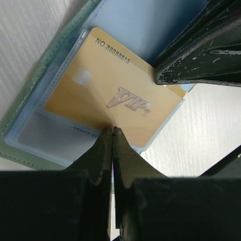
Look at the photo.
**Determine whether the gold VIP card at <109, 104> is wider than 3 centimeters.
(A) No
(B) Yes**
(B)

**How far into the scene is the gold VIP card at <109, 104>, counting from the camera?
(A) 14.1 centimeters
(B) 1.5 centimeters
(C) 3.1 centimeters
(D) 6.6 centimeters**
(A)

